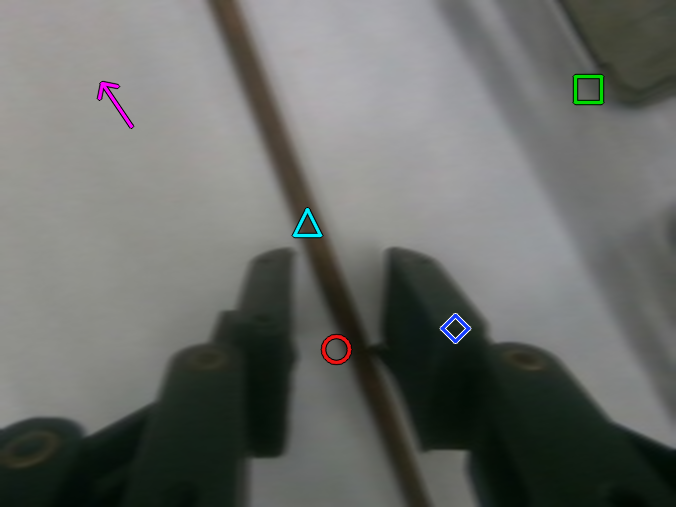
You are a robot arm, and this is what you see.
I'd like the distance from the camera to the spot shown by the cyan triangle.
Depth: 11.4 centimeters.

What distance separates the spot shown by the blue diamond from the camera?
About 7.1 centimeters from the camera.

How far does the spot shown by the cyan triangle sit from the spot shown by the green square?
Estimated: 7.7 centimeters.

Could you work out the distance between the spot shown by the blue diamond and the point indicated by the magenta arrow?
10.1 centimeters

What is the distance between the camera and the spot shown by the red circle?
Its depth is about 11.5 centimeters.

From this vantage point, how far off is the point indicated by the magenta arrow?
About 11.0 centimeters.

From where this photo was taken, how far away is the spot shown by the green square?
It's about 11.8 centimeters away.

